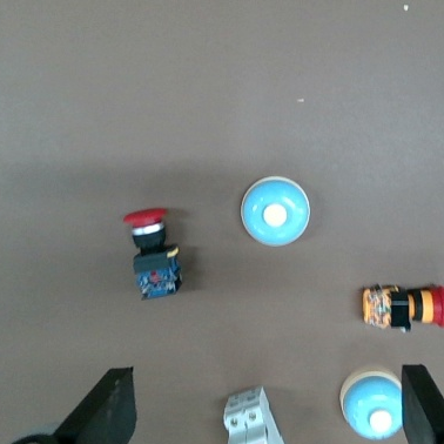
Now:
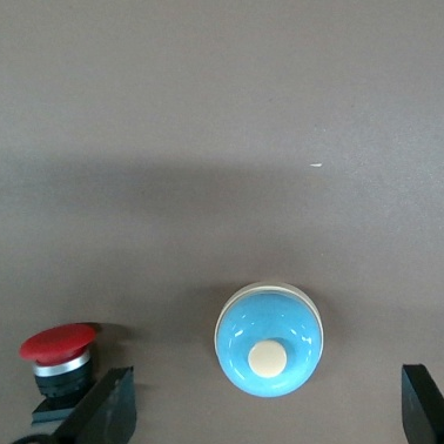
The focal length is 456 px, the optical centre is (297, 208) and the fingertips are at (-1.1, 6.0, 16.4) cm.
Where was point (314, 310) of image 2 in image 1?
[303, 192]
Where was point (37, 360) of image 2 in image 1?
[133, 225]
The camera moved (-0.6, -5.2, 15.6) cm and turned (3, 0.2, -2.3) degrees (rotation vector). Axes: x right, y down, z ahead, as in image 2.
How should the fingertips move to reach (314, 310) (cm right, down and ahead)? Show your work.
Same point in image 1: (303, 192)
Lens distortion: small
Corrected for the turn = (303, 192) rotated by (-3, -0.2, 2.3) degrees = (302, 216)
Disparity in y = 216 - 310 = -94 px
Pixels from centre = 216 - 208 = 8 px
Depth = (focal length × move down - pixels from centre × move ahead) / disparity = (456 × (-5.2) - 8 × 15.6) / (-94) = (-2371.2 - 124.8) / (-94) = -2496 / (-94) = 26.6 cm
Right of the camera = (x - centre x) × depth / focal length = (314 - 297) × 26.6 / 456 = 1.0 cm
Down from the camera = (y - centre y) × depth / focal length = (310 - 208) × 26.6 / 456 = 6.0 cm
Offset = (right, down, depth) - fingertips = (1.0, 6.0, 26.6) - (-1.1, 6.0, 16.4) = (2.1, 0.0, 10.2) cm
Between the fingers? no
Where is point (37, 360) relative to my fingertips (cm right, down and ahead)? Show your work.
Same point in image 1: (133, 225)
Lens distortion: small
Corrected for the turn = (133, 225) rotated by (-3, -0.2, 2.3) degrees = (130, 242)
Disparity in y = 242 - 360 = -118 px
Pixels from centre = 242 - 208 = 34 px
Depth = (focal length × move down - pixels from centre × move ahead) / disparity = (456 × (-5.2) - 34 × 15.6) / (-118) = (-2371.2 - 530.4) / (-118) = -2901.6 / (-118) = 24.6 cm
Right of the camera ≈ -14.2 cm
Down from the camera ≈ 8.3 cm
Offset = (right, down, depth) - fingertips = (-14.2, 8.3, 24.6) - (-1.1, 6.0, 16.4) = (-13.1, 2.3, 8.2) cm
Between the fingers? no
